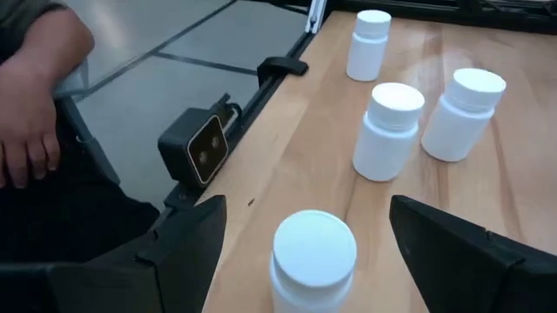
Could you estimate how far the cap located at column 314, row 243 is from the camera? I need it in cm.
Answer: 11.6
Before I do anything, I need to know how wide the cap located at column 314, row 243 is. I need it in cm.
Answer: 3.4
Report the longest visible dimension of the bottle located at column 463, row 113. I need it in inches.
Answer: 3.0
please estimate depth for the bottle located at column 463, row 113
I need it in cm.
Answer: 21.0
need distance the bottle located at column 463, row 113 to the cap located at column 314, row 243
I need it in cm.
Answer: 17.1
